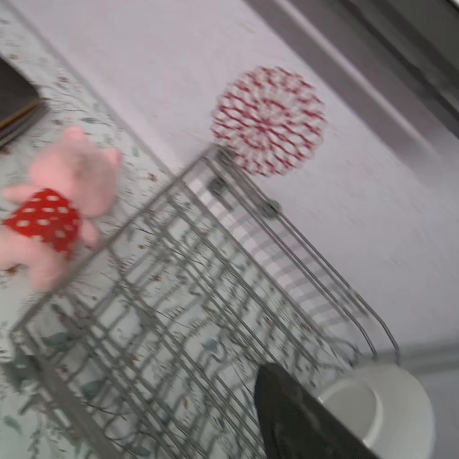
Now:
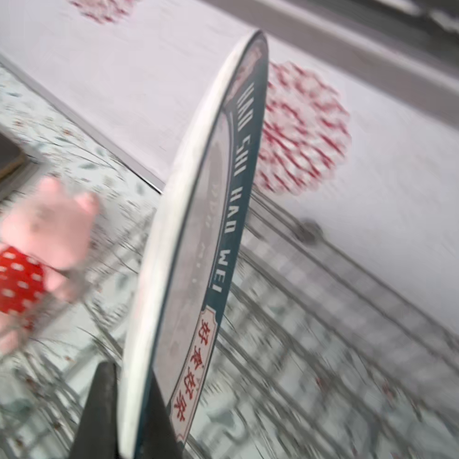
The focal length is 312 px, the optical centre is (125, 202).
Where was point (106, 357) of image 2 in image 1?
[126, 298]
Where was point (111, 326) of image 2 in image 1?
[126, 272]
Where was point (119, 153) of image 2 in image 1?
[112, 112]
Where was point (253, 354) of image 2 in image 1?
[227, 300]
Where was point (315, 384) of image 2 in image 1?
[265, 322]
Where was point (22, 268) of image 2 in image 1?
[66, 212]
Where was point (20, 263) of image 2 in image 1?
[65, 207]
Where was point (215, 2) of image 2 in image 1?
[249, 0]
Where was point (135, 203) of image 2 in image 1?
[133, 164]
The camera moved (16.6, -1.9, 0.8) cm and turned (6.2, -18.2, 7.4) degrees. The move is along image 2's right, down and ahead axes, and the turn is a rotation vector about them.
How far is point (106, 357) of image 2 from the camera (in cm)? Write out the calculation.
In image 1: (126, 298)
Lens distortion: small, but non-square pixels can throw off triangulation
Depth by eye ≈ 36.4 cm
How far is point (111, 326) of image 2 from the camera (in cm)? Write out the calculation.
In image 1: (126, 272)
Lens distortion: small, but non-square pixels can throw off triangulation
Depth by eye ≈ 38.6 cm
